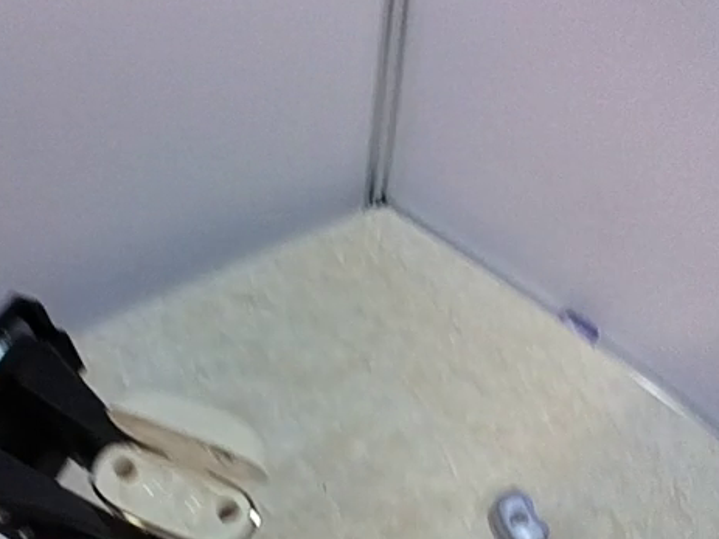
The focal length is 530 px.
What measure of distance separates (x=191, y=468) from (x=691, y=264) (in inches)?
22.87

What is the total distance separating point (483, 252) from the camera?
0.76m

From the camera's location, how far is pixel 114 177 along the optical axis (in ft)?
1.81

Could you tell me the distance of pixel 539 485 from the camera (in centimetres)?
46.4

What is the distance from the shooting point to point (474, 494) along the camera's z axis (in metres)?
0.45

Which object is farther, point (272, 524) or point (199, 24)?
point (199, 24)

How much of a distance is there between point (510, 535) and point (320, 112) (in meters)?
0.58

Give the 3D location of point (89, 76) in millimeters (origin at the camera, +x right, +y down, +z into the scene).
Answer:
(-272, -204, 472)

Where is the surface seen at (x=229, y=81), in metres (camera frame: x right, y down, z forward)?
(-0.153, -0.228, 0.599)

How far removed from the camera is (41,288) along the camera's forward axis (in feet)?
1.77

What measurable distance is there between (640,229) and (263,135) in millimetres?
487

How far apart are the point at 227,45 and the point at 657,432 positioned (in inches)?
26.19

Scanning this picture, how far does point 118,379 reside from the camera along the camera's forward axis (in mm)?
520

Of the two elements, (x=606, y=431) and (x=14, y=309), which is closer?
(x=14, y=309)

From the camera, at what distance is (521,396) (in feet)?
1.81

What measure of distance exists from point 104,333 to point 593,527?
0.57 metres

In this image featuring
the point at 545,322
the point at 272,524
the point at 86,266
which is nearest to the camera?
the point at 272,524

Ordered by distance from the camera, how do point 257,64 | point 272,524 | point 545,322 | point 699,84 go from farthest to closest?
point 545,322 > point 257,64 > point 699,84 > point 272,524

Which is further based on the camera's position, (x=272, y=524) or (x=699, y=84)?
(x=699, y=84)

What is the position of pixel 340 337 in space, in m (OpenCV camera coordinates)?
(-0.021, 0.078, 0.604)

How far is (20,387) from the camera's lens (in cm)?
15.9

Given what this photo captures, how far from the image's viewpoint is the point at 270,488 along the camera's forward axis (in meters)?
0.44

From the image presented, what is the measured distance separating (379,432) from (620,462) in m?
0.26
